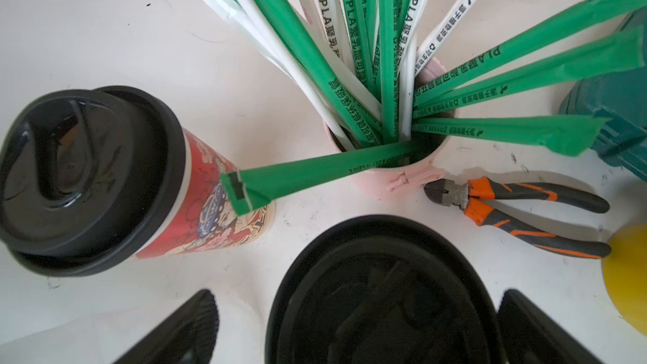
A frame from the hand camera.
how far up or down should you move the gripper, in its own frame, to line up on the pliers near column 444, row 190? down by 72 mm
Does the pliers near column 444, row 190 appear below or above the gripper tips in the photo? above
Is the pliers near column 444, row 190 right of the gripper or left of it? right
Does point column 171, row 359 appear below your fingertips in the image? yes
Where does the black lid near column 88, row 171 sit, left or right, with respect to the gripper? left
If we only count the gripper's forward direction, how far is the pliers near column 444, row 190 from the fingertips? 166 mm
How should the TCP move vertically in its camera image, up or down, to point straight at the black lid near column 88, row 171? up
